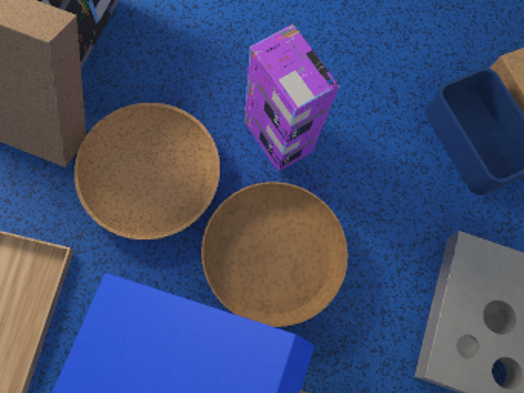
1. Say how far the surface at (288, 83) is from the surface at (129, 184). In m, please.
0.197
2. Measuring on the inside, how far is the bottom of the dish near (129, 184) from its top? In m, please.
0.018
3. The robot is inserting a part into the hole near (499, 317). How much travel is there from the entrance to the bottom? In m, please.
0.021
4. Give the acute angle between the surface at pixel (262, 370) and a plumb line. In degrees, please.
60
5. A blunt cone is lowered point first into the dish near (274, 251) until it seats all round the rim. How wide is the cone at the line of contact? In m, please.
0.127
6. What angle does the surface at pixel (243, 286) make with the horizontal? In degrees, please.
0
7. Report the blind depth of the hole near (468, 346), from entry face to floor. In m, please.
0.005
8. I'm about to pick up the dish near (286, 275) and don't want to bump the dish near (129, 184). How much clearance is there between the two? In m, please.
0.009
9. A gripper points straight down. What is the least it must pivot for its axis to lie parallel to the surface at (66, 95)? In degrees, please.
0
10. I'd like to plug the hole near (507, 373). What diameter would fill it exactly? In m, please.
0.026
